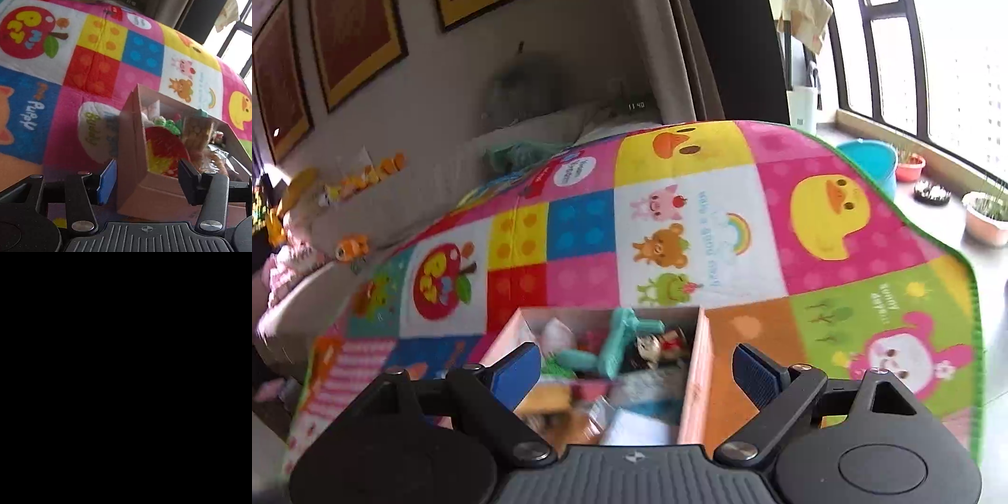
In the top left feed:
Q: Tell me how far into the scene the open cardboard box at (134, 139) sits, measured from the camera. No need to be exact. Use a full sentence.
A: The range from the camera to the open cardboard box at (134, 139) is 24 centimeters.
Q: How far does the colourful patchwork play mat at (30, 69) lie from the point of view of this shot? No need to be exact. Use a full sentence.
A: The estimated depth of the colourful patchwork play mat at (30, 69) from the camera is 36 centimeters.
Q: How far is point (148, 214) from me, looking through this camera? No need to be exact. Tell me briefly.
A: The range from the camera to point (148, 214) is 21 centimeters.
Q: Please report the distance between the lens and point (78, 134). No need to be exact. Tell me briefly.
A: Point (78, 134) is at a depth of 29 centimeters.
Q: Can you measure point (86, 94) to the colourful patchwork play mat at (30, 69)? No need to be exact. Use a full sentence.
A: As the crow flies, point (86, 94) to the colourful patchwork play mat at (30, 69) is 12 centimeters.
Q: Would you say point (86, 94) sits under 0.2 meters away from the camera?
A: No.
